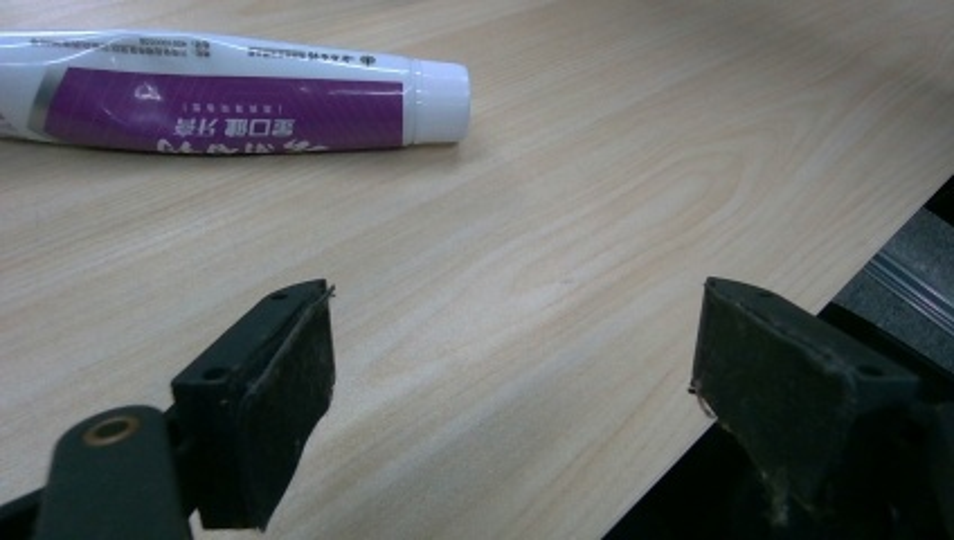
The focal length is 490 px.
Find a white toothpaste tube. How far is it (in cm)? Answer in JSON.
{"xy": [174, 93], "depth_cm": 15.2}
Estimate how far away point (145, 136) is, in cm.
15.4
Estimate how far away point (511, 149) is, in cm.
19.0
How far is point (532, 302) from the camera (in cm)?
15.2
